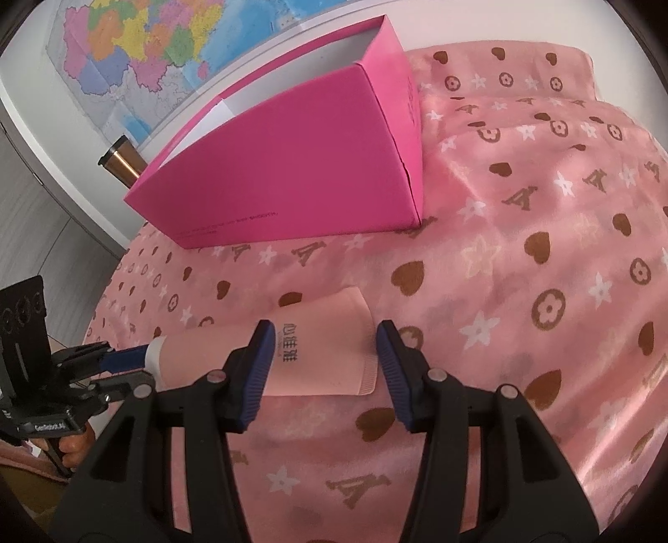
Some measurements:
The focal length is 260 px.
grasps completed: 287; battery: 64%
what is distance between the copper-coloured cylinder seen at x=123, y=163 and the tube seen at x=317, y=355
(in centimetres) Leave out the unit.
54.5
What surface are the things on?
They are on a shiny pink cloth patterned with brown hearts, white stars and little towers.
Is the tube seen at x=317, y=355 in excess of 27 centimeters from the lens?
no
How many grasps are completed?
287 grasps
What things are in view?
A bright pink box, a pale pink tube, a copper-coloured cylinder with a dark top, a colourful map, a patterned pink cloth, and a second gripper held by a hand.
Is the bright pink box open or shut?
Open at the top
